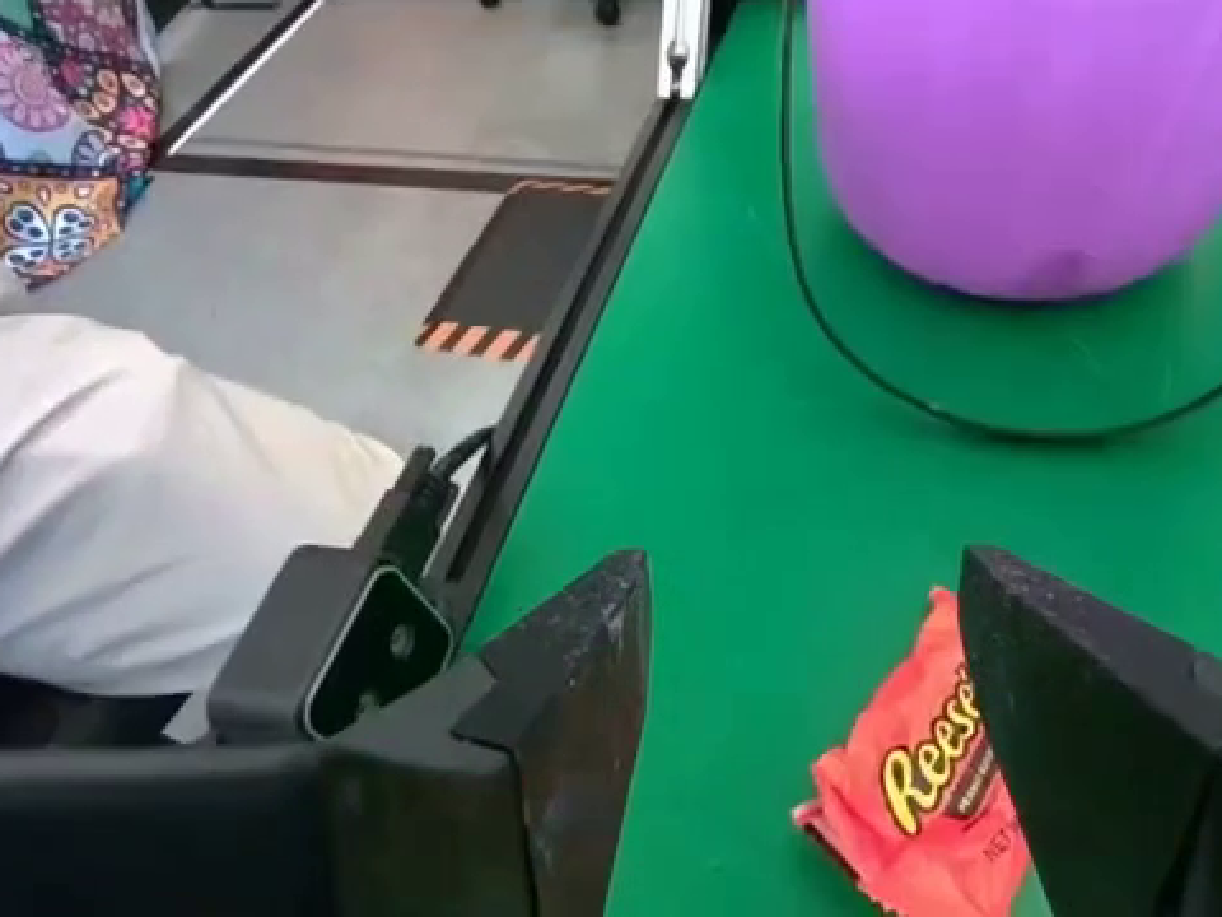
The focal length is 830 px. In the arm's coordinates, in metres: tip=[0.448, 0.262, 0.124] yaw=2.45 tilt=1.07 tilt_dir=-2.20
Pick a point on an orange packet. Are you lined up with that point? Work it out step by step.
Orange packet: at (915, 783)
Spot straight below the gripper: (819, 817)
Gap right in the picture ≈ 0.022 m
Gap up in the picture ≈ 0.008 m
Picture right, in the arm's axes = (cos(yaw), sin(yaw)) = (cos(2.45), sin(2.45)) = (-0.770, 0.638)
Picture up, in the arm's axes = (-sin(yaw), cos(yaw)) = (-0.638, -0.770)
Move = gap right * picture right + gap up * picture up = 0.022 * (-0.770, 0.638) + 0.008 * (-0.638, -0.770) = (-0.022, 0.008) m
Target = tip + move = (0.448, 0.262) + (-0.022, 0.008) = (0.426, 0.270) m
Length of the move = sqrt((-0.022)^2 + 0.008^2) = 0.023 m
Lined up (within 0.02 m)? 0.023 >= 0.02, so no
